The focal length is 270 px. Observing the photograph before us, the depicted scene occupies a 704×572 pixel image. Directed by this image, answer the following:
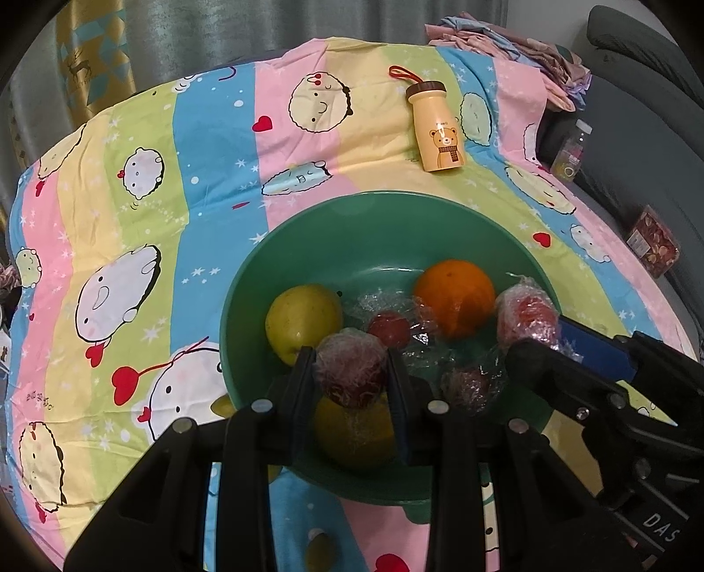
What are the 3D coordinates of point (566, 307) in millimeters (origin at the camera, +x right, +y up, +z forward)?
(225, -21, 218)

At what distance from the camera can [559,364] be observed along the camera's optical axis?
71mm

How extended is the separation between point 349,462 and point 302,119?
0.378 metres

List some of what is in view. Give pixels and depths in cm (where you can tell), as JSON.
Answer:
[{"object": "yellow bear-print bottle", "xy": [435, 127], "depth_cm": 31.9}, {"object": "clear jar", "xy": [571, 150]}, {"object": "yellow apple", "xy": [302, 318], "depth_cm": 16.7}, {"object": "yellow fruit", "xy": [352, 436], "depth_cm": 12.7}, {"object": "red box", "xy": [653, 241]}, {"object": "wrapped red fruit", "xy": [350, 375], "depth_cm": 10.4}]

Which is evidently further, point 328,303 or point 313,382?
point 328,303

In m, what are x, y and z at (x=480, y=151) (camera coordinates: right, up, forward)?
(0.243, 0.261, 0.428)

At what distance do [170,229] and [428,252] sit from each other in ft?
1.137

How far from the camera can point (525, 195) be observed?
1.171 ft

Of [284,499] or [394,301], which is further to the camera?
[394,301]

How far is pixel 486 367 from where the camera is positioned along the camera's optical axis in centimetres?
15.9

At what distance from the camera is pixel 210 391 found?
182mm

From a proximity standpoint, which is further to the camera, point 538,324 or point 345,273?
point 345,273

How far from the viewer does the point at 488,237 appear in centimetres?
18.4

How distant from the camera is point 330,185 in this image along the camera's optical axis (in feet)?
1.148

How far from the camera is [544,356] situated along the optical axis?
0.076 meters

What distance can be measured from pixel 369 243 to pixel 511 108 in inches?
19.06

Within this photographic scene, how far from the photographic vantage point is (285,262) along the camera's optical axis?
0.626ft

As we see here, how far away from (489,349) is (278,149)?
348mm
